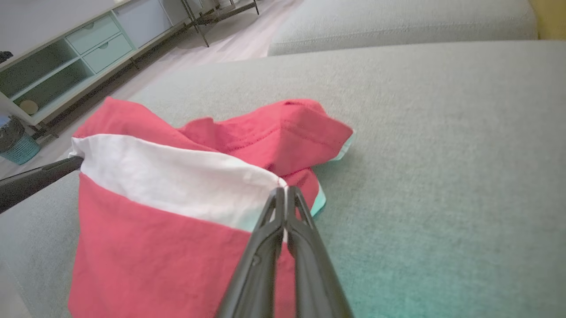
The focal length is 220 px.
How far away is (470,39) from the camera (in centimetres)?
37.1

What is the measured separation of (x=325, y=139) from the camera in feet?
0.47

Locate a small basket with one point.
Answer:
(20,148)

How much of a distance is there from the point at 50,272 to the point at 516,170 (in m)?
0.41

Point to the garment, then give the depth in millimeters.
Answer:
(177, 176), 121 millimeters

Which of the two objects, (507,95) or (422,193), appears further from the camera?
(507,95)

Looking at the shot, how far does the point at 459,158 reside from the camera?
14.4 cm

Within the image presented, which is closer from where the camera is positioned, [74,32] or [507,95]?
[507,95]

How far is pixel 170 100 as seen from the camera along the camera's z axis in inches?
14.23

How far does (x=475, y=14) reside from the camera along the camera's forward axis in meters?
0.36

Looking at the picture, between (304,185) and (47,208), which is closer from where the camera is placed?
(304,185)

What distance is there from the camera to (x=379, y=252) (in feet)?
0.41

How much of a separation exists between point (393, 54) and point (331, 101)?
0.398 ft

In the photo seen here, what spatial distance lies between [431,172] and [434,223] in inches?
1.45

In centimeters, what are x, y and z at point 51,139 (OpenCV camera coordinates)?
(-167.9, -26.9, 151.0)

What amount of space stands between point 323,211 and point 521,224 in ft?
0.35

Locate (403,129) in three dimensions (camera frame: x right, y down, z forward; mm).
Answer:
(96, -38, 173)

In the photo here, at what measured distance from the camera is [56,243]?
231 millimetres

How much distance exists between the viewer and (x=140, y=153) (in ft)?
0.41
